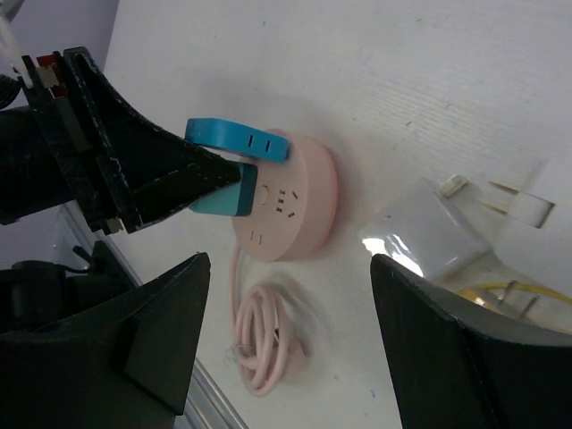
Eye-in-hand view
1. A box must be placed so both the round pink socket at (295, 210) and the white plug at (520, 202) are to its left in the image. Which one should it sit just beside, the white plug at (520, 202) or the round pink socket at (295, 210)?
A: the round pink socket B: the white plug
B
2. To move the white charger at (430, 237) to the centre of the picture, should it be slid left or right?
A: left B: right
A
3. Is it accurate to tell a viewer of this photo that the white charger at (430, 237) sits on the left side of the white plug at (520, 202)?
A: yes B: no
A
